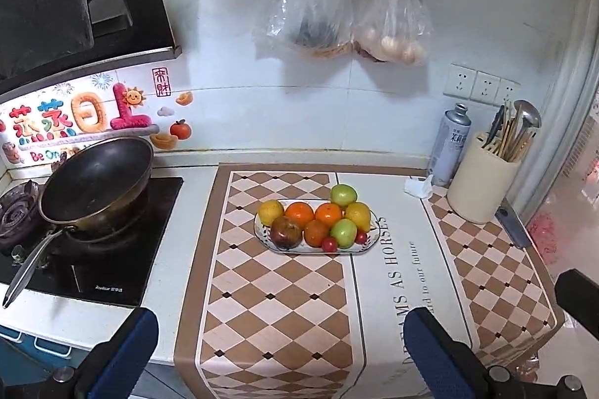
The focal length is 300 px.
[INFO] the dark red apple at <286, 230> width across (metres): 0.068
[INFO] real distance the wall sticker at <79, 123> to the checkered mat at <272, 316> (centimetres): 77.5
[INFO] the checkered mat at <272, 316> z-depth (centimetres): 53.1
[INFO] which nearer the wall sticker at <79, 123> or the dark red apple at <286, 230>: dark red apple
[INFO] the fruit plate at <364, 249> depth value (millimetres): 605
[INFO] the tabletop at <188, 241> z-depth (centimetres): 65.3
